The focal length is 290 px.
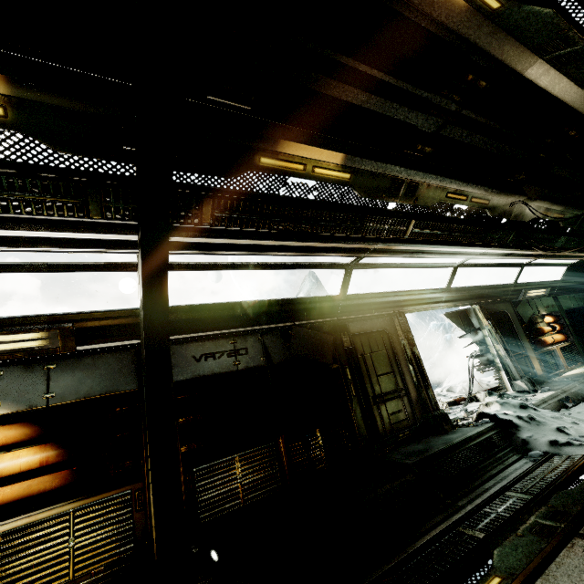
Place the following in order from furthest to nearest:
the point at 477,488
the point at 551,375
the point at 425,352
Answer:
the point at 425,352 > the point at 551,375 > the point at 477,488

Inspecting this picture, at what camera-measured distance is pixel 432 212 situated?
5387 millimetres

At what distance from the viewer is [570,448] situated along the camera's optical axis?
16.0 feet

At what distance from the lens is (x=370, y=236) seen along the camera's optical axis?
4902mm

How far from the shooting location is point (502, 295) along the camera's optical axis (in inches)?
375

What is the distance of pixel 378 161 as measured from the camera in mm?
4074

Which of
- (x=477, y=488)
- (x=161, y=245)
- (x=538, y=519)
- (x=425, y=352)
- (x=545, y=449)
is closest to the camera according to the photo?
(x=161, y=245)

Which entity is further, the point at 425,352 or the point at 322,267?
the point at 425,352

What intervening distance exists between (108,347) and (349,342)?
14.6 feet

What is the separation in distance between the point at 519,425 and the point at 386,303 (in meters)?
3.47

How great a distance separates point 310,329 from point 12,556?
4868 mm

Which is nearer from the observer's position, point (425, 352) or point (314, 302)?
point (314, 302)

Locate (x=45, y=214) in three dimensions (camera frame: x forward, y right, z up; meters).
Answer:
(2.84, -2.40, 0.75)

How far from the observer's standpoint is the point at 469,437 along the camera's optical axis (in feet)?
18.2

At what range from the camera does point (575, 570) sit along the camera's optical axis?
2582 mm

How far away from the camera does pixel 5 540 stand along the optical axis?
3.30 m

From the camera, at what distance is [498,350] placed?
849cm

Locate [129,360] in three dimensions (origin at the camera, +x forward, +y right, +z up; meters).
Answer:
(4.34, -2.42, -1.02)

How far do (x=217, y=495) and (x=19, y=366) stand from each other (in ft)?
10.6

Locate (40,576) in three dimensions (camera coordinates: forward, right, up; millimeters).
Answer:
(3318, -2857, -3230)

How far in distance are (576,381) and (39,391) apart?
12020 mm

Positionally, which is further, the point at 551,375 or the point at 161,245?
the point at 551,375

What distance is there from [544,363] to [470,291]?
403cm
